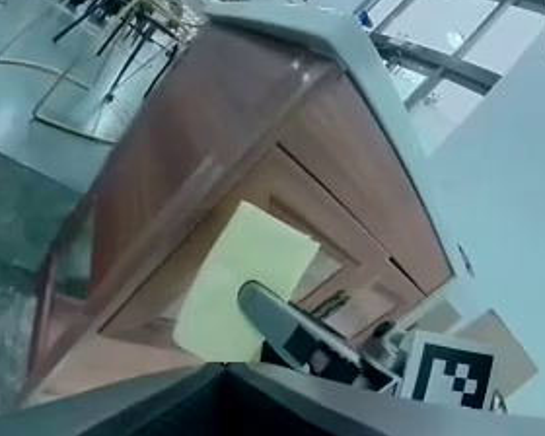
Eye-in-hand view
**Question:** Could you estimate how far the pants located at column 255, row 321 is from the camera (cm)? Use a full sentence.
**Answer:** I'd need a view that shows the pants, and this one doesn't.

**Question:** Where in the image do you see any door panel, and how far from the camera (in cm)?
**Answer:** column 271, row 180, 24.3 centimetres

